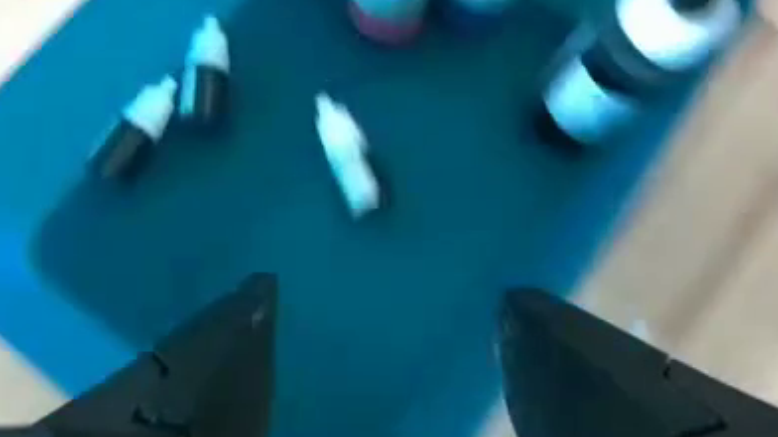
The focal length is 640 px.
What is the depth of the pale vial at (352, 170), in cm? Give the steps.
Physical size ~ 5.4 cm
Edges: (328, 97), (367, 214)
Size in pixels = sqrt((367 - 328)**2 + (214 - 97)**2) = 123 px
Depth = focal length * physical size / size in pixels = 640 * 5.4 / 123 = 28.1 cm
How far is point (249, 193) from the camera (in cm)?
27.6
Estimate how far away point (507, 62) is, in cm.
29.7
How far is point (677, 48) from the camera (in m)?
0.195
